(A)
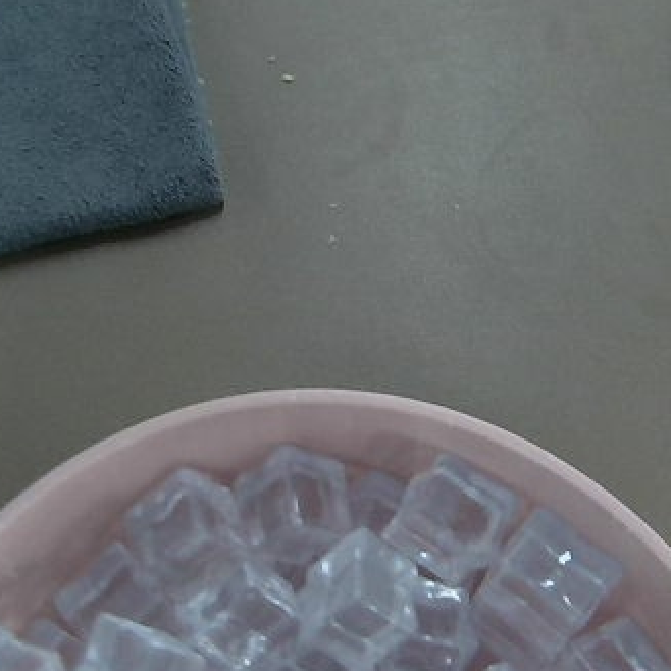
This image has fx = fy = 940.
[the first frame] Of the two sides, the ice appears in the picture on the right.
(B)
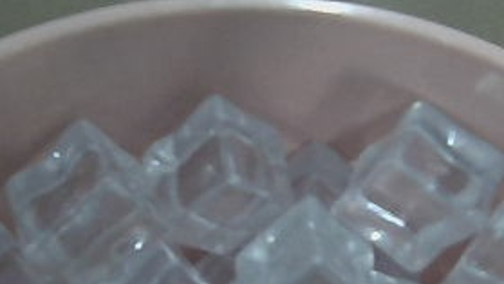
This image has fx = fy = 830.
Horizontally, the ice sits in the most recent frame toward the right.
